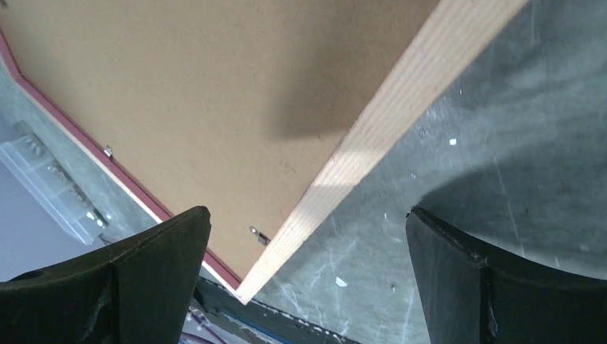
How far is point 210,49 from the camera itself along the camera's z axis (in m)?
0.16

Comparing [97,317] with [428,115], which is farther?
[428,115]

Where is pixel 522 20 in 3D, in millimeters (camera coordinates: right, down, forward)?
(57, -39, 85)

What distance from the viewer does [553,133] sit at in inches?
3.75

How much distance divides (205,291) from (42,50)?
0.33 m

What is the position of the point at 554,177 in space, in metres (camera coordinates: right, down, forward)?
(0.079, 0.002, 0.102)

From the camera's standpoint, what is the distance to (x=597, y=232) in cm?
10.3

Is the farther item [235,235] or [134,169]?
[134,169]

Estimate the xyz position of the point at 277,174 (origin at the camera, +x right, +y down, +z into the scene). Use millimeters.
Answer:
(-14, 1, 185)

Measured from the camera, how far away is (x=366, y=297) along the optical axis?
0.709 feet

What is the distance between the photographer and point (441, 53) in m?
0.09

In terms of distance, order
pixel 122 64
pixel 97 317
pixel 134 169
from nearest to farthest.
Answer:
pixel 97 317 → pixel 122 64 → pixel 134 169

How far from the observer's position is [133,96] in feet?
0.78

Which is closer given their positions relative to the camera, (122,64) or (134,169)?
(122,64)

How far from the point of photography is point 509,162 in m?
0.11

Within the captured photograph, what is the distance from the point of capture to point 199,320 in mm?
598

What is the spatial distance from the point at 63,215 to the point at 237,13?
598 millimetres

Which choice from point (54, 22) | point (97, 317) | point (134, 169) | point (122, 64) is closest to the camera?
point (97, 317)

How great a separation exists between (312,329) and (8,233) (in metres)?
0.65

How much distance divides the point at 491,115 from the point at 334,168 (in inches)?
2.43

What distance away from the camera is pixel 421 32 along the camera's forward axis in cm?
8.7

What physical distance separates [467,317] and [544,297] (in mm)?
34

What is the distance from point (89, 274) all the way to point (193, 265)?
5.8 centimetres
